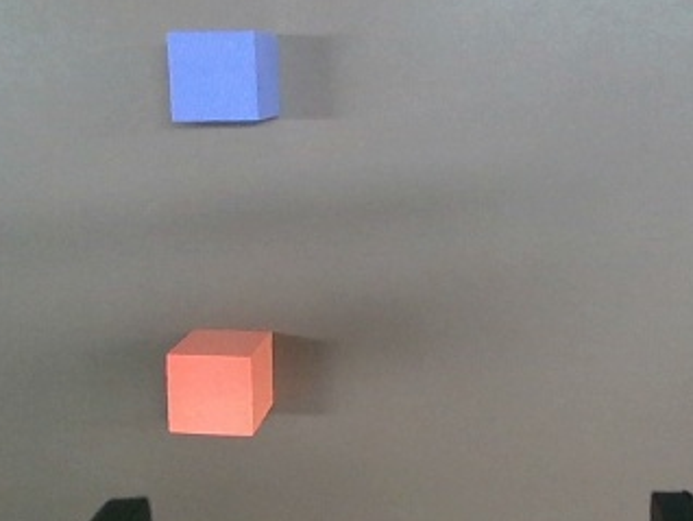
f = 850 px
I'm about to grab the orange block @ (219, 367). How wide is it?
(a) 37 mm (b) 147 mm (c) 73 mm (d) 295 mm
c
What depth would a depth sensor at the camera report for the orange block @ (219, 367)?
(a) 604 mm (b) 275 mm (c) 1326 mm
a
